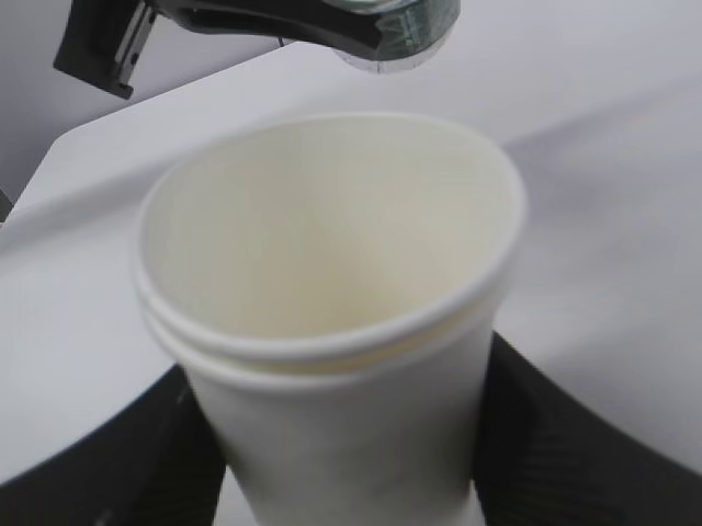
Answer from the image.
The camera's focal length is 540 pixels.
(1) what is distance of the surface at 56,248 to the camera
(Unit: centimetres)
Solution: 42.9 cm
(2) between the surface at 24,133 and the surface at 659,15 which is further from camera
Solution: The surface at 24,133
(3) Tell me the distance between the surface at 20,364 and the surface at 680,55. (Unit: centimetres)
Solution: 45.7 cm
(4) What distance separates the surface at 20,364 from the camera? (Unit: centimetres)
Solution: 31.2 cm
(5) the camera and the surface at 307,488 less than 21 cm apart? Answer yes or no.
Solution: Yes
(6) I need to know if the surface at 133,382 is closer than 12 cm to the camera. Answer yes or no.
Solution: No
